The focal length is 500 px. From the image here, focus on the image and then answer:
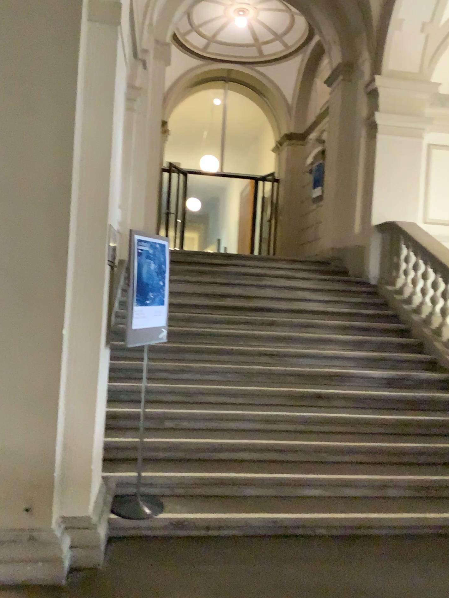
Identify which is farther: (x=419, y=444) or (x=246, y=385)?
(x=246, y=385)

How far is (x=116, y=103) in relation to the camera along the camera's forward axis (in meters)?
2.98

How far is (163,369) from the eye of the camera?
474 cm

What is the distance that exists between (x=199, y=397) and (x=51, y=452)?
1855 mm

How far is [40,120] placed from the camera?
2.70m

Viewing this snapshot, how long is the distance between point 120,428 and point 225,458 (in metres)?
0.85

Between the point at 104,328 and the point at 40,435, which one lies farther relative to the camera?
the point at 104,328

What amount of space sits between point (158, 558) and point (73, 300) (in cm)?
159

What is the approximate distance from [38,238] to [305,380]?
304cm

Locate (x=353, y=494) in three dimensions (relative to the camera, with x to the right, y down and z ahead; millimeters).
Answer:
(937, 1427, 3690)

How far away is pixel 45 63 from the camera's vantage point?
270 centimetres

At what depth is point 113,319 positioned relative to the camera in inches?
128

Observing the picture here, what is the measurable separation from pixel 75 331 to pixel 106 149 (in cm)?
108

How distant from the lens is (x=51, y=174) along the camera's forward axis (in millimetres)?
2717

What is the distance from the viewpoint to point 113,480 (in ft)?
11.7

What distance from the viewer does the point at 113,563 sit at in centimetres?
291

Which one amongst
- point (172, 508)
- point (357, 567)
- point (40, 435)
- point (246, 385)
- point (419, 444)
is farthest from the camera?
point (246, 385)

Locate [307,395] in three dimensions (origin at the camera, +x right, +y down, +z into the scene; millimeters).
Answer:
(777, 894, 4690)

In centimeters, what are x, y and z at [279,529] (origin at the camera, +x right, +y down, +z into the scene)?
(36, 152, 333)

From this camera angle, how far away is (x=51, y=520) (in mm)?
2754

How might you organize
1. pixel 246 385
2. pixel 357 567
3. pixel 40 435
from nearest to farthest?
pixel 40 435
pixel 357 567
pixel 246 385

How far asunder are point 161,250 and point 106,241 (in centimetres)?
51
